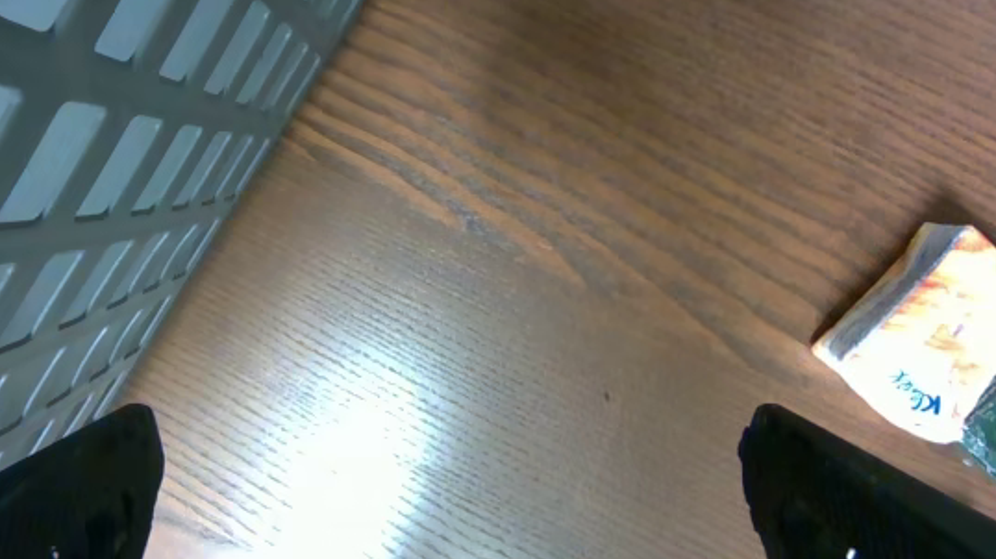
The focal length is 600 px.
- axial distance tip to the crinkled snack bag at (935, 330): 4.8 inches
- lateral move to align with the crinkled snack bag at (935, 330): 7.6 inches to the right
- the grey basket at (97, 32) left/right of gripper: Left
- the grey basket at (97, 32) distance along gripper axis: 1.9 inches
